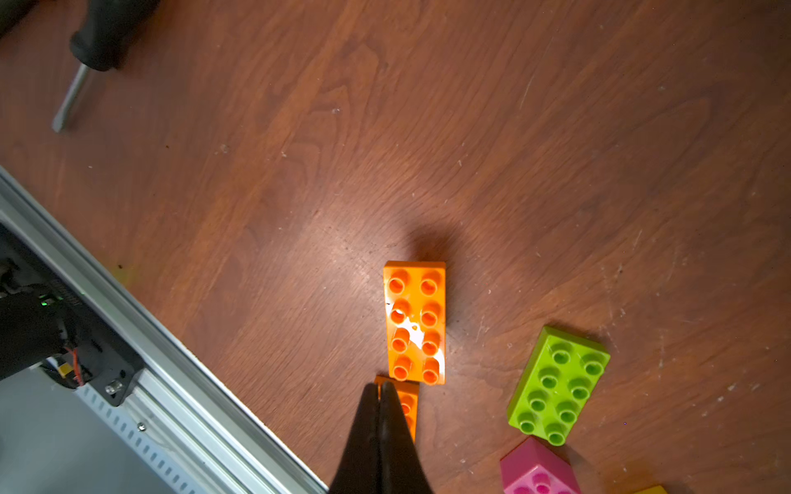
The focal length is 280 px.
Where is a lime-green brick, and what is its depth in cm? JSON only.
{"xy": [567, 362], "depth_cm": 14.9}
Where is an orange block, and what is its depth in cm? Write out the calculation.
Pixel: (413, 280)
Edges: (414, 262), (414, 380)
Span in the image = 380 - 262 = 118 px
Actual span ≈ 6.4 cm
Depth = focal length · actual span / span in the image = 280 · 6.4 / 118 = 15.2 cm
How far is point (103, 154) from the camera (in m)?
0.217
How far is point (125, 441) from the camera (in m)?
0.307
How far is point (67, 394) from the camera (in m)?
0.307
